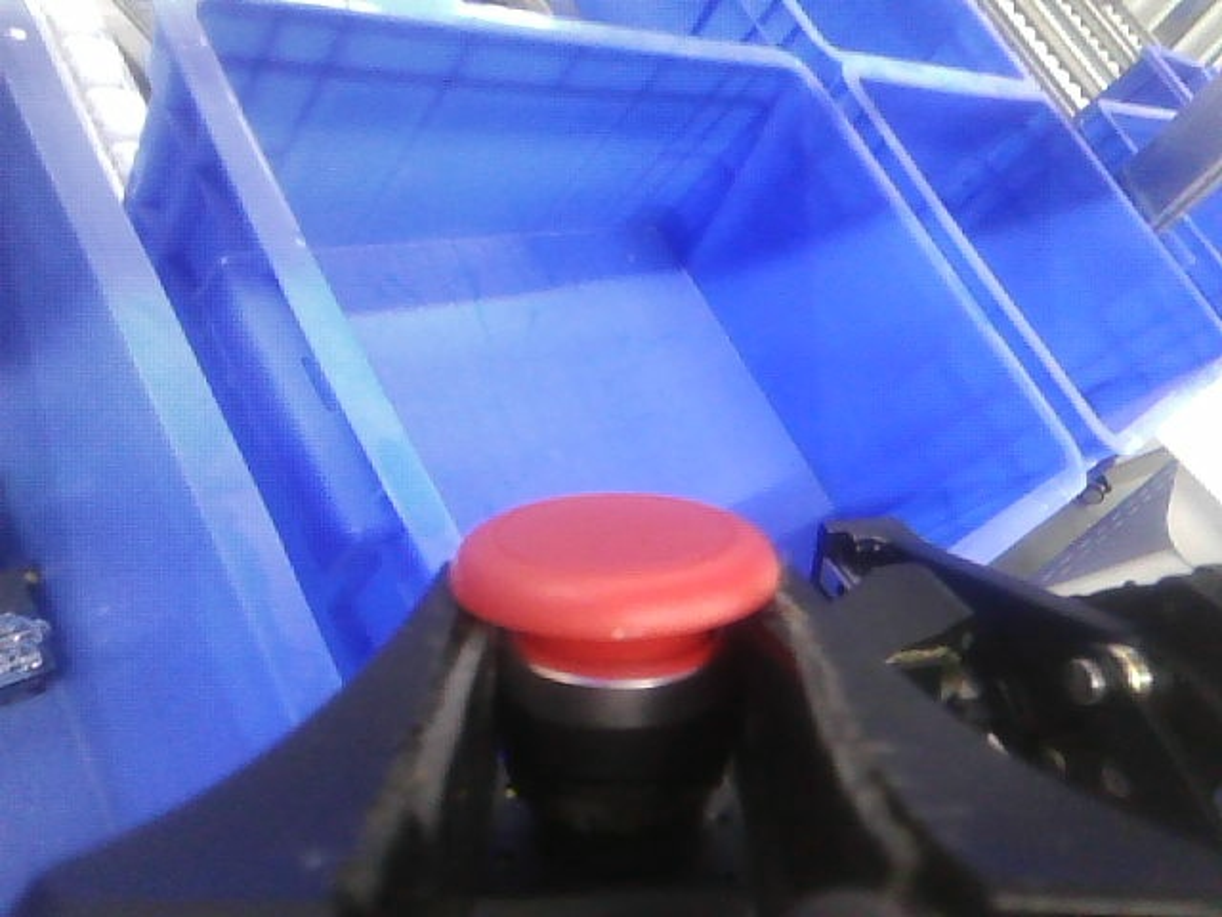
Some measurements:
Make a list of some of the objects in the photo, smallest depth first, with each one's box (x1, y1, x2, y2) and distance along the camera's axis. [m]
black plastic part: [498, 650, 739, 869]; 0.086 m
blue plastic bin: [0, 0, 338, 913]; 0.264 m
blue plastic bin: [130, 2, 1083, 657]; 0.549 m
blue plastic bin: [848, 71, 1222, 458]; 0.984 m

